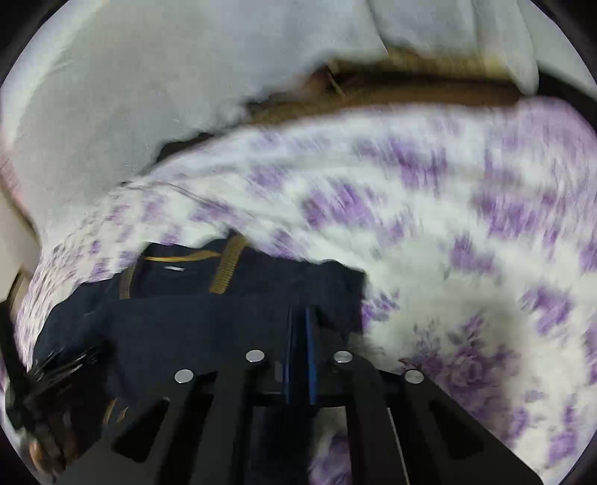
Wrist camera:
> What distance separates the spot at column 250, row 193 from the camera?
about 23.9 centimetres
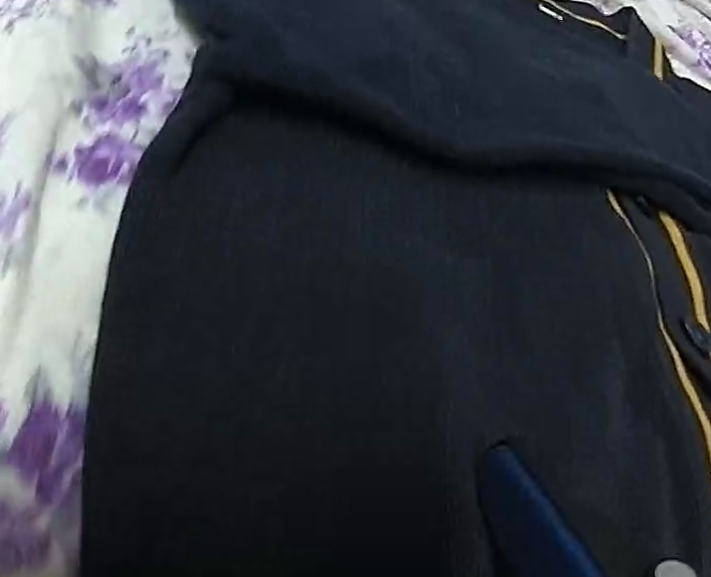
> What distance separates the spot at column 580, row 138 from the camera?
about 19.6 centimetres
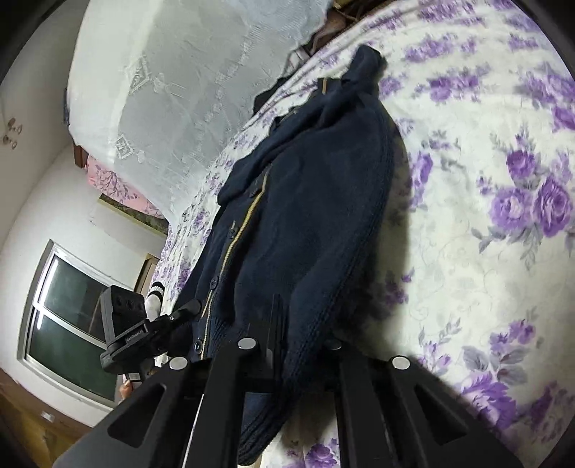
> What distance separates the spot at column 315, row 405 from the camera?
about 8.5 centimetres
